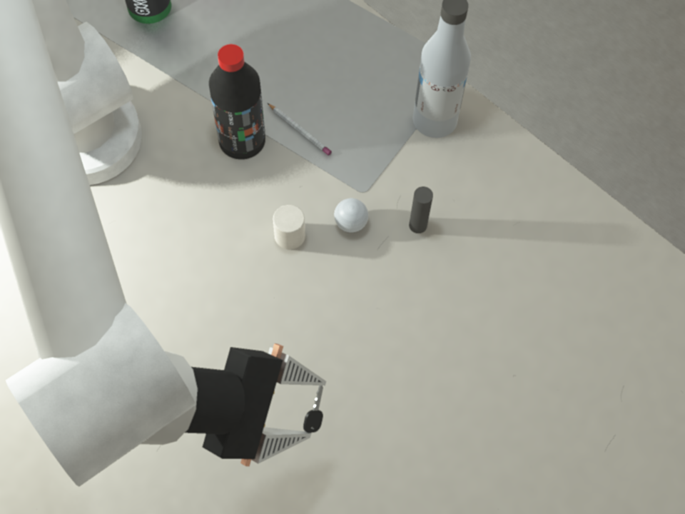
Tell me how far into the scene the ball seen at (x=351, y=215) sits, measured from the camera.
The picture puts the ball seen at (x=351, y=215) at a depth of 4.1 feet.
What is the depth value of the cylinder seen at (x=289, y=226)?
The distance from the camera to the cylinder seen at (x=289, y=226) is 4.0 feet.
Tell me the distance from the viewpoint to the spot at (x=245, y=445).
Measured from the camera, the spot at (x=245, y=445) is 3.2 feet away.
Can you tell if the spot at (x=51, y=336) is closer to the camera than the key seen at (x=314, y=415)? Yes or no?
yes
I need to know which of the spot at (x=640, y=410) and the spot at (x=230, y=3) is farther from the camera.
In terms of distance to the camera, between the spot at (x=640, y=410) and the spot at (x=230, y=3) the larger belongs to the spot at (x=230, y=3).
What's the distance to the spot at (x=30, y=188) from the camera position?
The picture puts the spot at (x=30, y=188) at a depth of 2.8 feet.
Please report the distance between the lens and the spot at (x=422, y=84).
The scene depth at the spot at (x=422, y=84) is 4.1 feet.
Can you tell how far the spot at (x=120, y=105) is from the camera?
The picture puts the spot at (x=120, y=105) at a depth of 4.0 feet.
